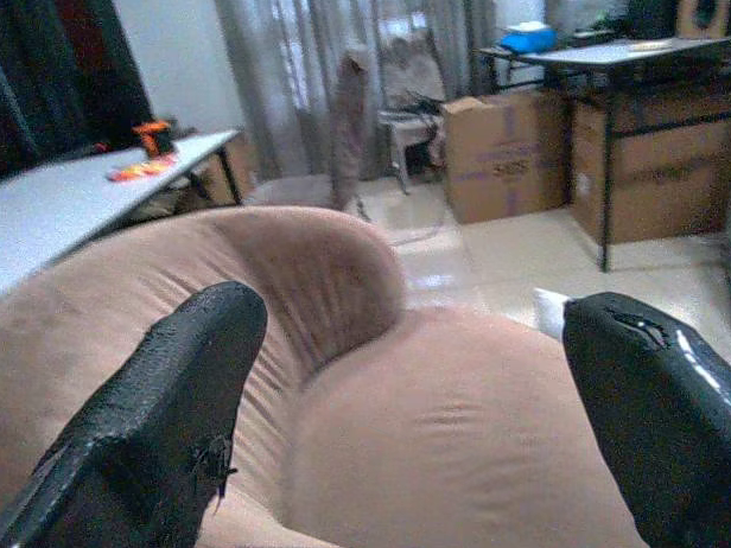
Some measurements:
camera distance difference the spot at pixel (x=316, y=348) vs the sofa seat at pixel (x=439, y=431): 23 centimetres
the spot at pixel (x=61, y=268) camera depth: 62 centimetres
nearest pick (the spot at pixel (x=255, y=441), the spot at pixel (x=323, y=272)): the spot at pixel (x=255, y=441)
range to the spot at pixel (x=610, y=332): 8 centimetres
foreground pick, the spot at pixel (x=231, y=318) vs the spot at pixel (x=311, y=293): the spot at pixel (x=231, y=318)
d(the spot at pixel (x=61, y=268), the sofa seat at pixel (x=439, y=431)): 53 centimetres
